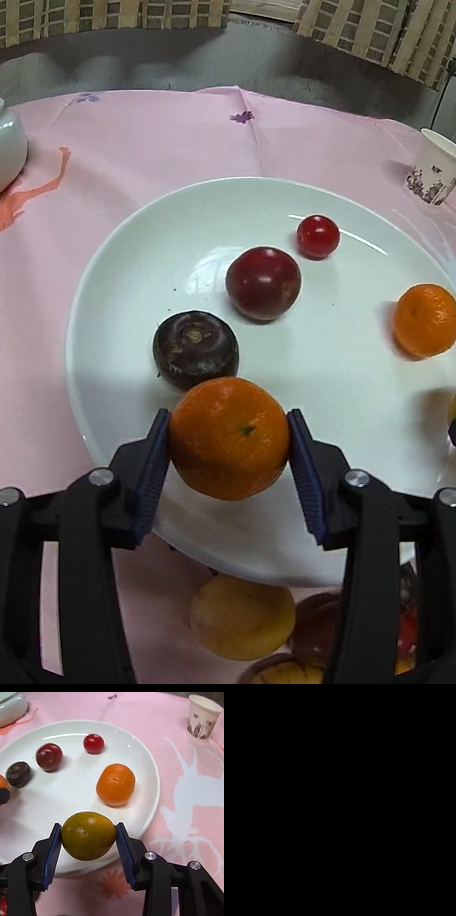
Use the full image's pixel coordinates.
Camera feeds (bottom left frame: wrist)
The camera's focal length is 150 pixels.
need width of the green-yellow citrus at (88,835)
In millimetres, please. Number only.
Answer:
39
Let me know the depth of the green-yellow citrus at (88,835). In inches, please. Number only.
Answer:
4
